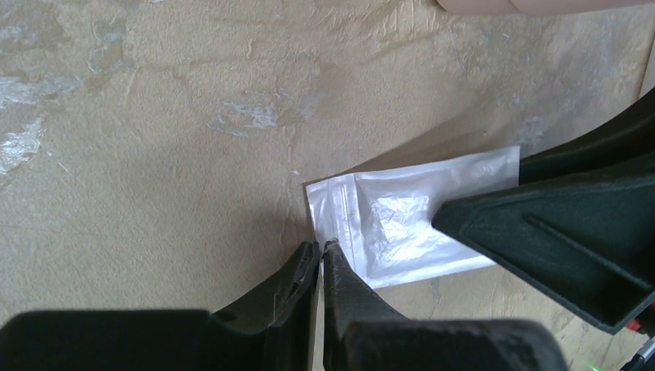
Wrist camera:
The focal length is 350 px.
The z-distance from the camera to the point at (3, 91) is 10 centimetres.
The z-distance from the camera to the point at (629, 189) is 13 centimetres.
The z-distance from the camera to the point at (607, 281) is 14 centimetres.
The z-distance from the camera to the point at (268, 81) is 13 centimetres.
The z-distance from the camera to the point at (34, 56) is 10 centimetres.
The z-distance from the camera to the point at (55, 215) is 11 centimetres.
